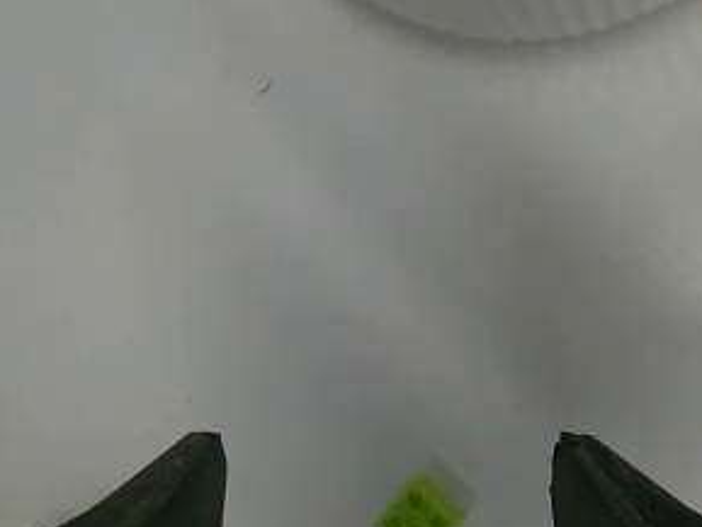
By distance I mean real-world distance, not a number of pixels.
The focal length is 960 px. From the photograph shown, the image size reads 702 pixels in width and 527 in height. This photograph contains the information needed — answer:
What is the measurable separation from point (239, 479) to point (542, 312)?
0.322ft

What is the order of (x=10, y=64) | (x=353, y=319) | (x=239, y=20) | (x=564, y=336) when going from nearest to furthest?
(x=564, y=336) → (x=353, y=319) → (x=239, y=20) → (x=10, y=64)

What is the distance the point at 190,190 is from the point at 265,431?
7.4 cm

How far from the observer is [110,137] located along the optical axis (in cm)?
29.7

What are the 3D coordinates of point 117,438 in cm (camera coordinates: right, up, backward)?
(-6.9, -5.2, -28.5)

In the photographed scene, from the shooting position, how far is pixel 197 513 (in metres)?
0.13

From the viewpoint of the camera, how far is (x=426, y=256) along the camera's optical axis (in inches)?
10.18

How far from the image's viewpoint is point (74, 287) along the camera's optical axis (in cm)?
29.6

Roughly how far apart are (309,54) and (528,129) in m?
0.07

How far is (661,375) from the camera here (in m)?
0.23

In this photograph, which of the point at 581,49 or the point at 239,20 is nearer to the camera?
the point at 581,49

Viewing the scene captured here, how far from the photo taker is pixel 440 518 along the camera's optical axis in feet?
0.79

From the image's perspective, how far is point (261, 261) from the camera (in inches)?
10.83

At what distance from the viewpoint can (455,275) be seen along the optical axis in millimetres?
255

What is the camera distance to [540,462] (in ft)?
0.79

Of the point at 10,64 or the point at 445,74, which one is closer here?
the point at 445,74

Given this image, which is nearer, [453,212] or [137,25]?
[453,212]

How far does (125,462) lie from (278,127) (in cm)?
10.8

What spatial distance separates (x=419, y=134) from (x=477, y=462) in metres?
0.09

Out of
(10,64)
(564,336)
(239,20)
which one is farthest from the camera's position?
(10,64)

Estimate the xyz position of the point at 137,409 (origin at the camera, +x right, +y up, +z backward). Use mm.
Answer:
(-63, -43, -284)

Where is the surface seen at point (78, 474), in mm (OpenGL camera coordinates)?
(-82, -64, -289)
